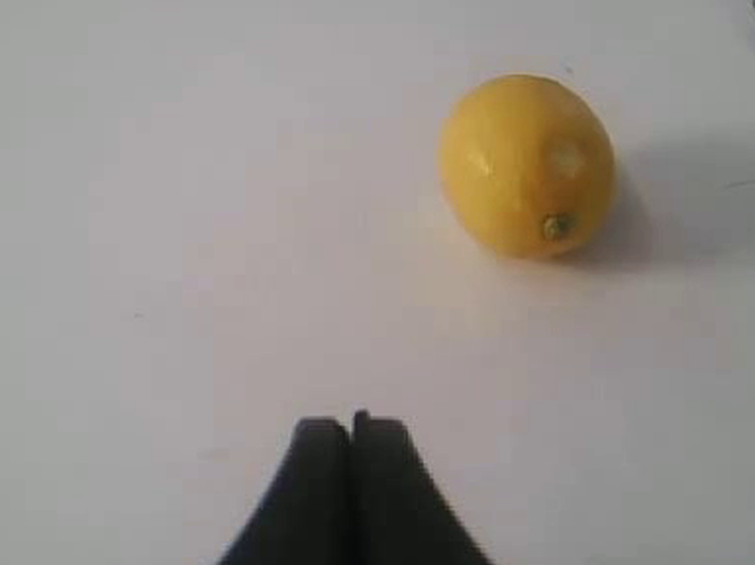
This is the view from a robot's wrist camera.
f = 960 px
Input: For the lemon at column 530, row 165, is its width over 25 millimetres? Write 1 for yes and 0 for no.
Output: 1
